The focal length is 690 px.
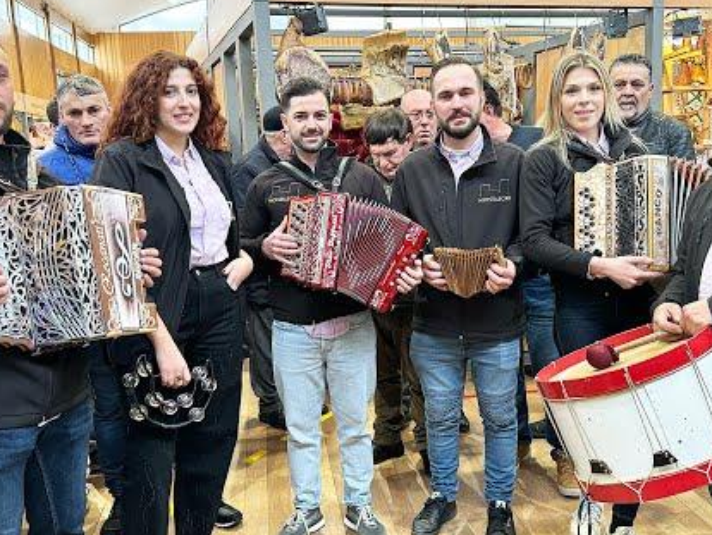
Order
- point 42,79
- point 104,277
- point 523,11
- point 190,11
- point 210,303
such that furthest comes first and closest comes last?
point 190,11, point 42,79, point 523,11, point 210,303, point 104,277

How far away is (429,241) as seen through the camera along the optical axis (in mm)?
2780

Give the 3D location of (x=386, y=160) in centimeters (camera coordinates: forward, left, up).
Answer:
(377, -17, 58)

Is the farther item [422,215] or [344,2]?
[344,2]

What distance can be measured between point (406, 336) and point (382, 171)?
94 centimetres

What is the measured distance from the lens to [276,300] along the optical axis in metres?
2.90

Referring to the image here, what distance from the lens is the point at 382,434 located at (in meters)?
3.85

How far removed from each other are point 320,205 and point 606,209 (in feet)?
3.52

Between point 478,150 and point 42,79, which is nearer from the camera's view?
point 478,150

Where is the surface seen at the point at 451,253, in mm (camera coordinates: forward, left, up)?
(2643, -369, 53)

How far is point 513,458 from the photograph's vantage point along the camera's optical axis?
295 cm

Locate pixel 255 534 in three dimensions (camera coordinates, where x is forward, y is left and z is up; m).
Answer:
(3.12, 0.46, -1.21)

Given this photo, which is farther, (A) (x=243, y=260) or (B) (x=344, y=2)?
(B) (x=344, y=2)

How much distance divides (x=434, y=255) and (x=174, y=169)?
1039 mm

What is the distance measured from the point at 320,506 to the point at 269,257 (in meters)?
1.29

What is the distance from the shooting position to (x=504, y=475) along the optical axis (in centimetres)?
295

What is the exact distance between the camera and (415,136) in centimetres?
390

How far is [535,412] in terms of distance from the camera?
4535mm

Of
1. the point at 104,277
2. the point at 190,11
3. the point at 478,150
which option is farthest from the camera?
the point at 190,11

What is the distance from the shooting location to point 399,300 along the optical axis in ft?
12.2

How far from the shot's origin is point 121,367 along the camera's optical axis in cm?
214

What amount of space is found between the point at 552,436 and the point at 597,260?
1373 millimetres

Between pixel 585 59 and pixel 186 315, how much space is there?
1887mm
